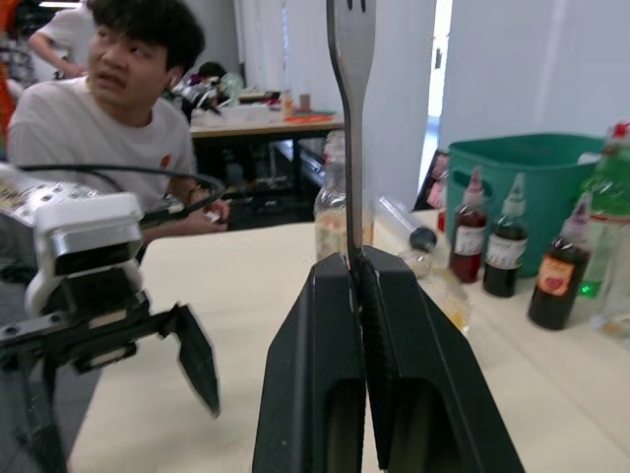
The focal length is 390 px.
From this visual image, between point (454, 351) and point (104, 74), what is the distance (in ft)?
2.984

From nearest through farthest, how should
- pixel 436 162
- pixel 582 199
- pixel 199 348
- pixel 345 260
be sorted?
pixel 345 260 < pixel 199 348 < pixel 582 199 < pixel 436 162

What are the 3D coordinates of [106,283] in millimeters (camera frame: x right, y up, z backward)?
(-125, -30, -232)

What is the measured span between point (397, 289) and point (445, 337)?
12 mm

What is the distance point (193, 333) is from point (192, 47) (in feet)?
2.350

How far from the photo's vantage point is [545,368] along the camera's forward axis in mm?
354

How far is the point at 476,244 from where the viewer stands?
46.8 centimetres

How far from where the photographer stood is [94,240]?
20.7 centimetres

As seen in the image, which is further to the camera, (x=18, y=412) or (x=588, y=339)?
(x=588, y=339)

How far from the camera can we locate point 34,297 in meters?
0.229

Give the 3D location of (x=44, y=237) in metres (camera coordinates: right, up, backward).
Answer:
(-0.140, -0.002, -0.199)

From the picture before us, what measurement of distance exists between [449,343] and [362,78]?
58 millimetres

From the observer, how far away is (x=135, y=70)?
77.8cm

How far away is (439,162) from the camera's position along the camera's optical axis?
1230 millimetres

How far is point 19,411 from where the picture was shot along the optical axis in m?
0.197

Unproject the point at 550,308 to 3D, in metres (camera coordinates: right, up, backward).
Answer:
(0.246, -0.078, -0.398)

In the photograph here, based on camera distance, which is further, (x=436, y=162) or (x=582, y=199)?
(x=436, y=162)

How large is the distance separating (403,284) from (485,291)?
448 mm

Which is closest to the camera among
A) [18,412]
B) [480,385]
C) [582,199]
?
[480,385]

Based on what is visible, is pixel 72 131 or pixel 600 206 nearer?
pixel 600 206

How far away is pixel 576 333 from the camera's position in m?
0.400

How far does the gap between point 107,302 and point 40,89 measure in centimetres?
76.8

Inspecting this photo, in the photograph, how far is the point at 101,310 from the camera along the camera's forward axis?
0.227 m
